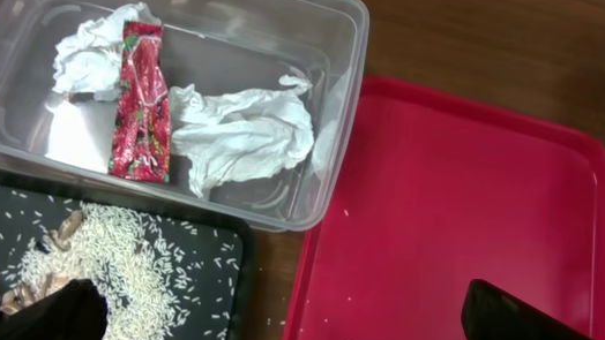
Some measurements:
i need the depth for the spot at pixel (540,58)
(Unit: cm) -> 42.9 cm
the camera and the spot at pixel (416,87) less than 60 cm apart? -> Yep
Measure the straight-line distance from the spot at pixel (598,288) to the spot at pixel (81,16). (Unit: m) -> 0.567 m
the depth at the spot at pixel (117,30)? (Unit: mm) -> 320 mm
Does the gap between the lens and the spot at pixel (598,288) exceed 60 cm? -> Nope
